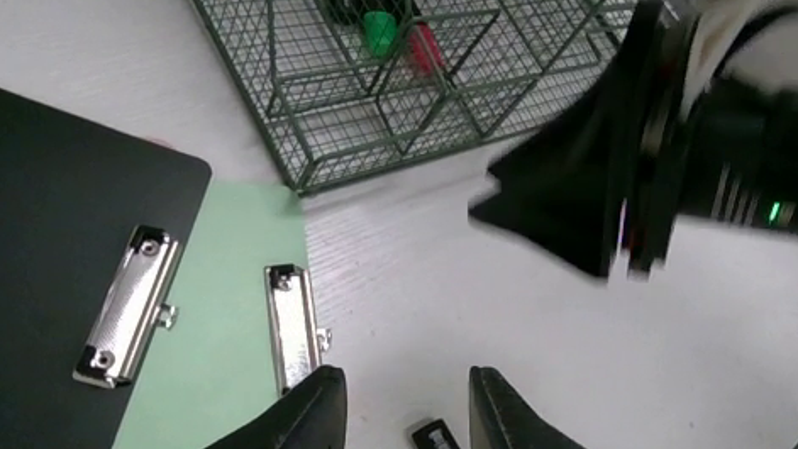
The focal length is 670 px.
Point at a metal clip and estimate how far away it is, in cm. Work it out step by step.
Pixel: (134, 309)
Edges: (105, 387), (170, 238)
Size in the image = √((170 − 105)² + (387 − 238)²) = 163 px
Real size ≈ 9.6 cm
Depth = focal length × real size ÷ size in the image = 670 × 9.6 ÷ 163 = 39.5 cm
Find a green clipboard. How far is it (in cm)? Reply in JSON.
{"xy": [207, 380], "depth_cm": 38.4}
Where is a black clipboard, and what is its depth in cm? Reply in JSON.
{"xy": [17, 199], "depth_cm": 37.6}
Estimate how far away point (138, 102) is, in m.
0.431
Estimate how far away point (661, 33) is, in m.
0.257
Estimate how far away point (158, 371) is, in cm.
37.4
